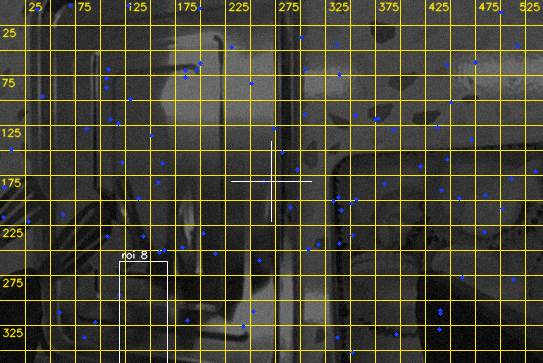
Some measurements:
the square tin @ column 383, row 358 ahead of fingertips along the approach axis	12.8 cm
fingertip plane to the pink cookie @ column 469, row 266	14.8 cm
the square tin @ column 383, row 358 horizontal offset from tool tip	Right: 10.6 cm
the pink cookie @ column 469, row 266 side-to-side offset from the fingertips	Right: 14.7 cm
